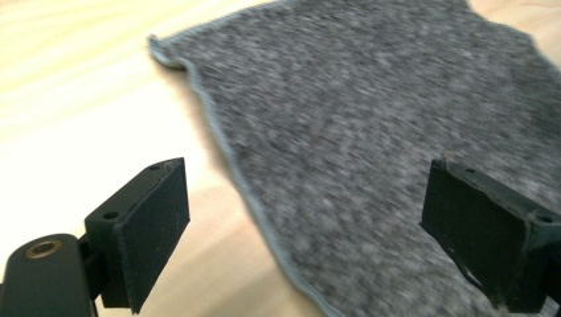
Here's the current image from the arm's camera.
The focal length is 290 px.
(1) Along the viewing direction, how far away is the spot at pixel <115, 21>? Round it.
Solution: ~7 inches
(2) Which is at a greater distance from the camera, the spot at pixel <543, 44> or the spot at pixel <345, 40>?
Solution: the spot at pixel <543, 44>
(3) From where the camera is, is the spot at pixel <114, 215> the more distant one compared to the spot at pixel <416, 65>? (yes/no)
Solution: no
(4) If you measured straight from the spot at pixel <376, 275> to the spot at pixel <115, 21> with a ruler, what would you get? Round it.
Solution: ~8 inches
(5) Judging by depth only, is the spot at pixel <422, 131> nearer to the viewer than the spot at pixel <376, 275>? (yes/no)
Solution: no
